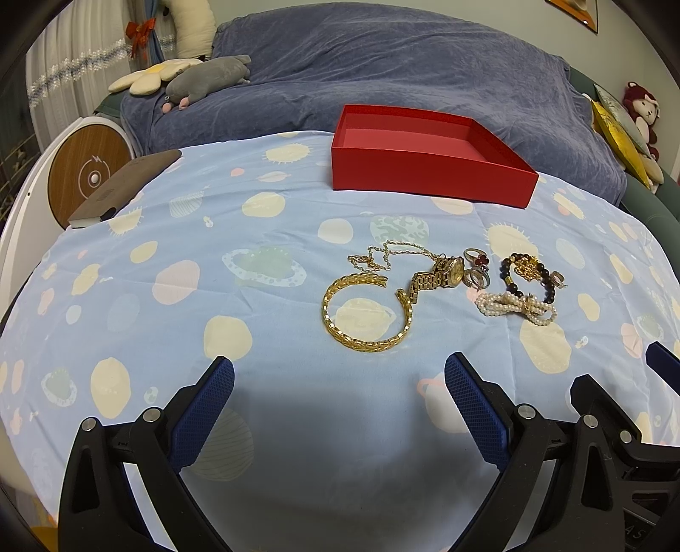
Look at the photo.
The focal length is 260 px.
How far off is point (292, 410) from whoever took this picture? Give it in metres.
0.130 metres

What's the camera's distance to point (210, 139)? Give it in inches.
30.3 inches

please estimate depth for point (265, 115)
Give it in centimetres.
72.0 centimetres

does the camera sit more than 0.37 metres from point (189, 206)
no

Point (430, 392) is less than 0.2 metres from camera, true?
yes

